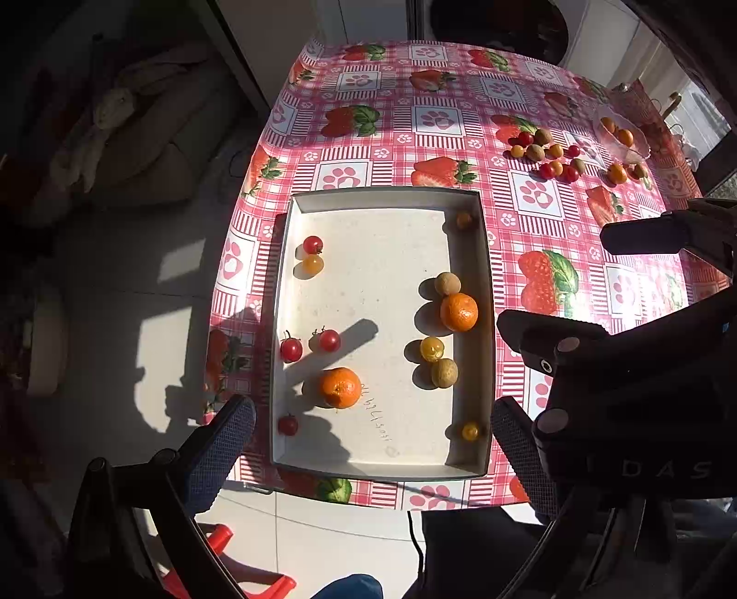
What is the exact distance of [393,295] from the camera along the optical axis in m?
0.298

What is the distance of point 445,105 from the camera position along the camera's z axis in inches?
13.78

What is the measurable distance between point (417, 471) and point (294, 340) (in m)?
0.182

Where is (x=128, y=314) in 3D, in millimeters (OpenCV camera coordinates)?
(-1160, 2, 997)

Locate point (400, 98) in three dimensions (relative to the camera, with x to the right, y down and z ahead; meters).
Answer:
(0.048, -0.349, 0.363)

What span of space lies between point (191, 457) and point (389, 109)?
471 millimetres

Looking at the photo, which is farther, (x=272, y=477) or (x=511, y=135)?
(x=511, y=135)

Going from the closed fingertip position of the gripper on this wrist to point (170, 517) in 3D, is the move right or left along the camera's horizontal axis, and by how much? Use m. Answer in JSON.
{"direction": "left", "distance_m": 0.053}

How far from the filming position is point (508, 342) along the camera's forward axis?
0.362 ft

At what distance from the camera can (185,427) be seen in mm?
883

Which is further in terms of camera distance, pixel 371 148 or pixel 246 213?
pixel 371 148

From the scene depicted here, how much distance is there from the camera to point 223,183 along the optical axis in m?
1.048

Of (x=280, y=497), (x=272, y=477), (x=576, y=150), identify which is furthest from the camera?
(x=280, y=497)

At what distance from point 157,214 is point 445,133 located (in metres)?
1.412

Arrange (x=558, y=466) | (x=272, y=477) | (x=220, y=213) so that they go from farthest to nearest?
(x=220, y=213) > (x=272, y=477) > (x=558, y=466)

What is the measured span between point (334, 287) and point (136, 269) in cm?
134.5

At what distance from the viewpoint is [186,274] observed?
38.92 inches

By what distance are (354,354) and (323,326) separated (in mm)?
42

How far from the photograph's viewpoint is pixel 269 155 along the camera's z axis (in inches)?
13.23

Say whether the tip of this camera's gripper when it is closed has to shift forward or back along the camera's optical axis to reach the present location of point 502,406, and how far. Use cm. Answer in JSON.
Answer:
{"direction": "back", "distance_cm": 2.9}

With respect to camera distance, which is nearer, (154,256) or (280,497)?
(280,497)

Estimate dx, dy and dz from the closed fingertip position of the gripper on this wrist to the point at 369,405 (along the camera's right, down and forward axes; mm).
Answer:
(-1, 58, 148)

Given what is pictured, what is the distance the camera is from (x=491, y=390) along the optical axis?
0.790 ft

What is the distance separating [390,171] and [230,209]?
94.9 cm

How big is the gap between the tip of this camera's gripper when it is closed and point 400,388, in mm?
156

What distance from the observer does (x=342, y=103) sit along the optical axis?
372 millimetres

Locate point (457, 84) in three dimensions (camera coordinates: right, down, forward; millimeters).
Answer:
(152, -402, 362)
